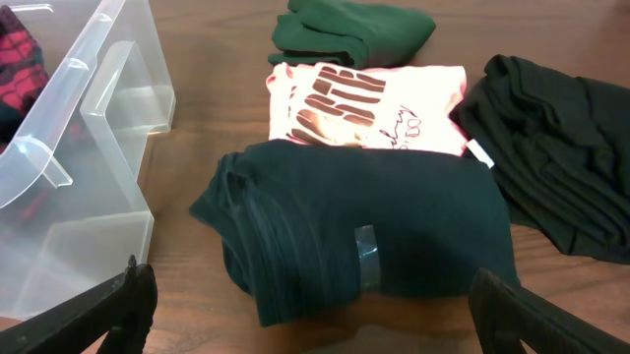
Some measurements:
**Question:** If you pull the black garment at (545, 118) toward the centre of the photo, on which side of it are you, right or left?
**Answer:** left

**Question:** To put the black garment at (545, 118) at the image centre by sliding the object itself, should it move left or right?
**Answer:** left

